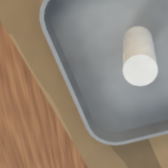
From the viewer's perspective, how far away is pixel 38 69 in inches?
15.16

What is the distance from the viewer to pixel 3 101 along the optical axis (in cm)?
41.3

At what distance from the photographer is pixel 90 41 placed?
0.36 m

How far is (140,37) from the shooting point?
1.038 feet
